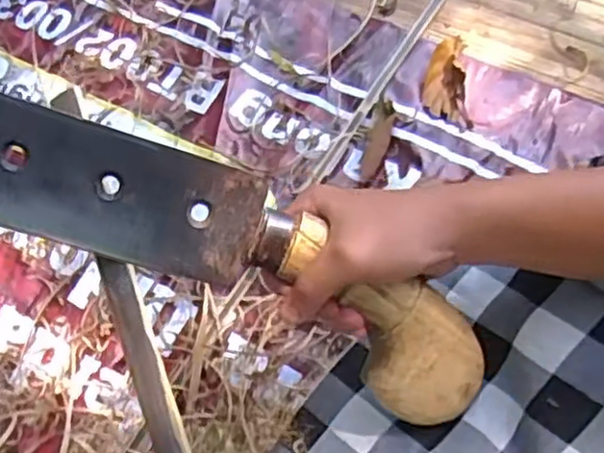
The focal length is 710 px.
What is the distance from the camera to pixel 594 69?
787mm

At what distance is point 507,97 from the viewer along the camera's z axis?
768 millimetres

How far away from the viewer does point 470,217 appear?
403mm

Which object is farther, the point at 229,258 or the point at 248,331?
the point at 248,331

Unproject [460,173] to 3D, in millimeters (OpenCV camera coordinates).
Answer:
(149, -51, 717)

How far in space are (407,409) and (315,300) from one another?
101 millimetres

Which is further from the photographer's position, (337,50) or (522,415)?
(337,50)

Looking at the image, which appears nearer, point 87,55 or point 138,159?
point 138,159

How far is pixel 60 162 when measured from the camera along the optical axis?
37.0 centimetres

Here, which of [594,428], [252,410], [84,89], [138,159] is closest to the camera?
[138,159]

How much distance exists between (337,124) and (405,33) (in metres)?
0.15

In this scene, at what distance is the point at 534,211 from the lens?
1.310 ft

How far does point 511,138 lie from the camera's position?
29.19 inches

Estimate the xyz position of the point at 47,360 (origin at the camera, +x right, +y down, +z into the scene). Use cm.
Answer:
(-23.5, 12.3, 62.9)

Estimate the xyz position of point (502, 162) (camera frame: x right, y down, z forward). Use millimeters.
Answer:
(190, -63, 724)

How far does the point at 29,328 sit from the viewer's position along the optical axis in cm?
64.4

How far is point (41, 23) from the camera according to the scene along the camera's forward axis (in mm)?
811

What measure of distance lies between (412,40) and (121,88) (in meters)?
0.32

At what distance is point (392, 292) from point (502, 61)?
0.46 m

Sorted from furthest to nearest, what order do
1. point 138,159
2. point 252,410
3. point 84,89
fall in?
point 84,89, point 252,410, point 138,159

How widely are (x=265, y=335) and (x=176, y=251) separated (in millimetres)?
252

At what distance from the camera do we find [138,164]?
383 millimetres

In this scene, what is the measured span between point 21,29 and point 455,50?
0.50 metres
